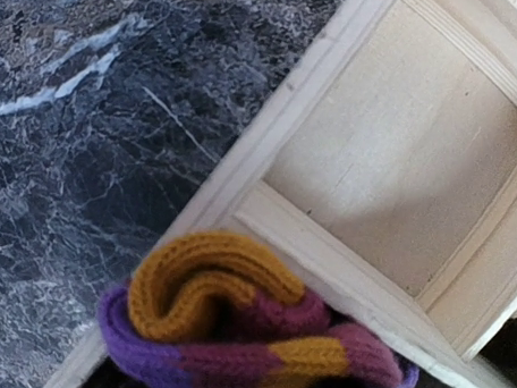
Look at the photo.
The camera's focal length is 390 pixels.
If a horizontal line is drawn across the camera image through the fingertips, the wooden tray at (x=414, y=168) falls above it.
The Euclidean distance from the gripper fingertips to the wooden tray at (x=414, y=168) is 7.4 cm.
